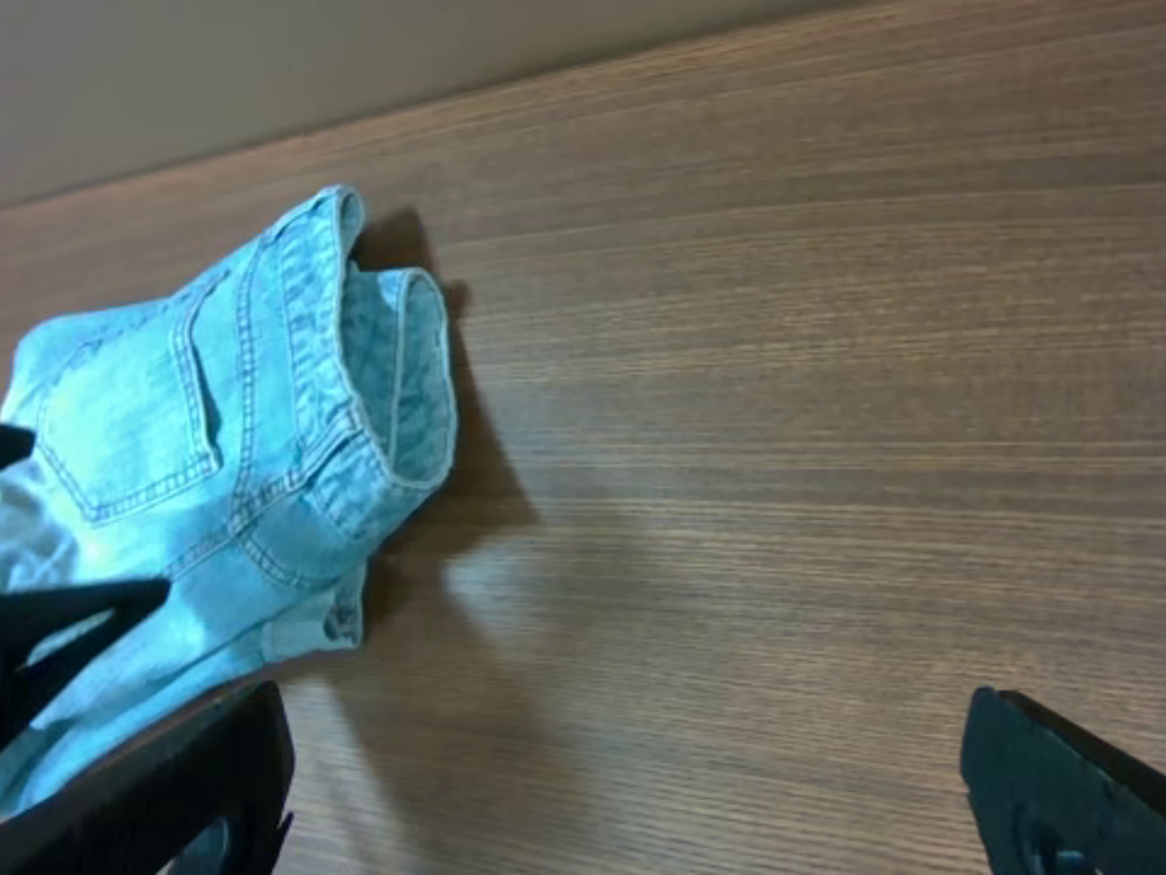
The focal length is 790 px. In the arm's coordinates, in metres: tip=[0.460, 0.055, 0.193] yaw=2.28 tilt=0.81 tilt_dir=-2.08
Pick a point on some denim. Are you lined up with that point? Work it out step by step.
Denim: at (239, 404)
Where the gripper would land, going straight down: (841, 709)
Gap right in the picture: about -0.251 m
Gap up in the picture: about 0.127 m
Picture right, in the arm's axes = (cos(yaw), sin(yaw)) = (cos(2.28), sin(2.28)) = (-0.651, 0.759)
Picture up, in the arm's axes = (-sin(yaw), cos(yaw)) = (-0.759, -0.651)
Move = gap right * picture right + gap up * picture up = -0.251 * (-0.651, 0.759) + 0.127 * (-0.759, -0.651) = (0.067, -0.273) m
New position = tip + move = (0.460, 0.055) + (0.067, -0.273) = (0.527, -0.218) m
Length of the move = sqrt(0.067^2 + (-0.273)^2) = 0.281 m
Lined up (within 0.02 m)? 0.281 >= 0.02, so no
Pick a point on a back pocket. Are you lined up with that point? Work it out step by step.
Back pocket: at (125, 448)
Where the gripper would land, going straight down: (841, 709)
Gap right in the picture: about -0.325 m
Gap up in the picture: about 0.114 m
Picture right, in the arm's axes = (cos(yaw), sin(yaw)) = (cos(2.28), sin(2.28)) = (-0.651, 0.759)
Picture up, in the arm's axes = (-sin(yaw), cos(yaw)) = (-0.759, -0.651)
Move = gap right * picture right + gap up * picture up = -0.325 * (-0.651, 0.759) + 0.114 * (-0.759, -0.651) = (0.125, -0.321) m
New position = tip + move = (0.460, 0.055) + (0.125, -0.321) = (0.585, -0.266) m
Length of the move = sqrt(0.125^2 + (-0.321)^2) = 0.344 m
Lined up (within 0.02 m)? 0.344 >= 0.02, so no
